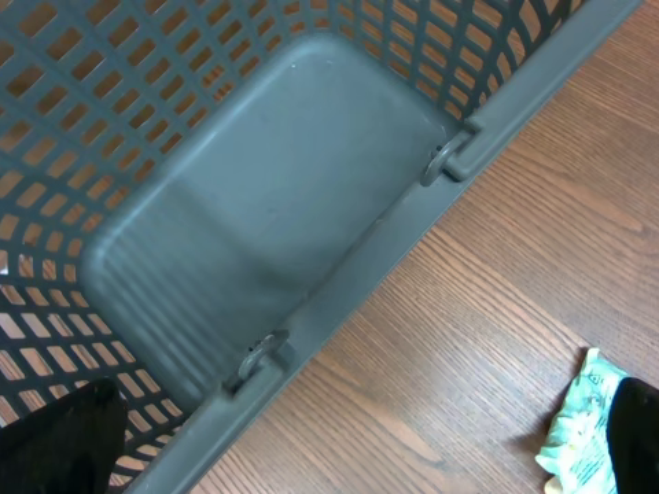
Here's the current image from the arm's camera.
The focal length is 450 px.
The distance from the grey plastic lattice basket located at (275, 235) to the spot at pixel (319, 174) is 2.9 inches.
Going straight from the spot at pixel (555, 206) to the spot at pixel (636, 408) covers 15.0 inches.
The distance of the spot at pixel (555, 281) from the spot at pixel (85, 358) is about 16.0 inches.
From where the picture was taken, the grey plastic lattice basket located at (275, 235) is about 17.1 inches away.
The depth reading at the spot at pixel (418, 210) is 6.2 inches.
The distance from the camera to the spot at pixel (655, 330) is 15.0 inches.
